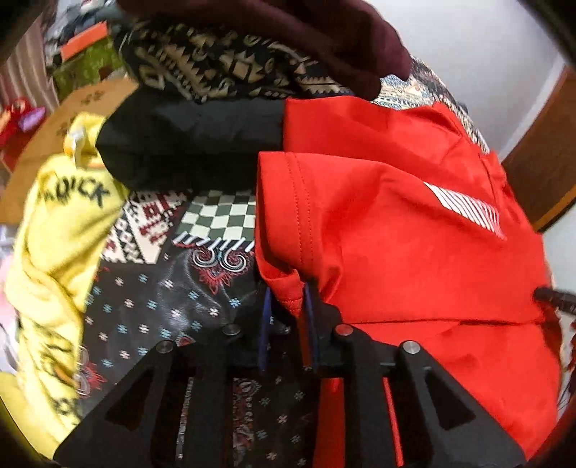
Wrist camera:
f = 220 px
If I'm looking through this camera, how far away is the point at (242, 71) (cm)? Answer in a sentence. I'd estimate 12.1 cm.
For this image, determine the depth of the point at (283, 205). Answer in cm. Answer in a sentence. The camera is 10.7 cm from the point at (283, 205).
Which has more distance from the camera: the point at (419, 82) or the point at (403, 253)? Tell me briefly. Looks like the point at (419, 82).
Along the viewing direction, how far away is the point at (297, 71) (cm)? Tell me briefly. About 12.6 cm from the camera.
